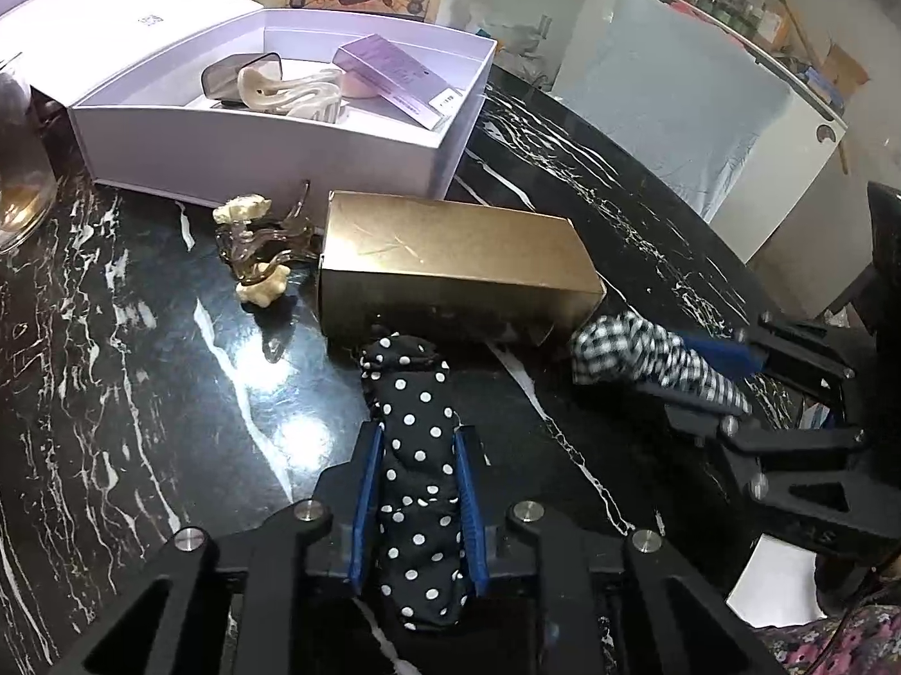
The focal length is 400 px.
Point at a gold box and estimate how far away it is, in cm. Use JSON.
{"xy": [410, 266], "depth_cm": 11.9}
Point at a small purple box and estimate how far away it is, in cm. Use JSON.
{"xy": [374, 60], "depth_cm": 22.0}
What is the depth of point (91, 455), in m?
0.104
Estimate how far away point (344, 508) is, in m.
0.081
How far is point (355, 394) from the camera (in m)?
0.137
